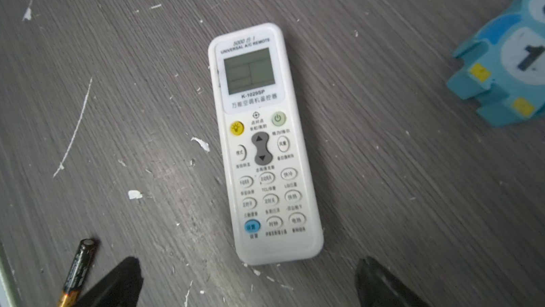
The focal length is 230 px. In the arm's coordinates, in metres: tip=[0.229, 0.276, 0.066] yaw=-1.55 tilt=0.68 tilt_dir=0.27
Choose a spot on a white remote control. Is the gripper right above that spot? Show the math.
White remote control: at (272, 199)
Going straight down, the gripper lands at: (259, 247)
Gap right in the image ≈ 0.007 m
Gap up in the image ≈ 0.024 m
Image right, in the arm's axes = (cos(yaw), sin(yaw)) = (cos(-1.55), sin(-1.55)) = (0.021, -1.000)
Image up, in the arm's axes = (-sin(yaw), cos(yaw)) = (1.000, 0.021)
Move = gap right * image right + gap up * image up = 0.007 * (0.021, -1.000) + 0.024 * (1.000, 0.021) = (0.024, -0.006) m
Target = tip + move = (0.229, 0.276) + (0.024, -0.006) = (0.253, 0.270) m
Distance to move = sqrt(0.024^2 + (-0.006)^2) = 0.025 m
Lined up (within 0.02 m)? 0.025 >= 0.02, so no
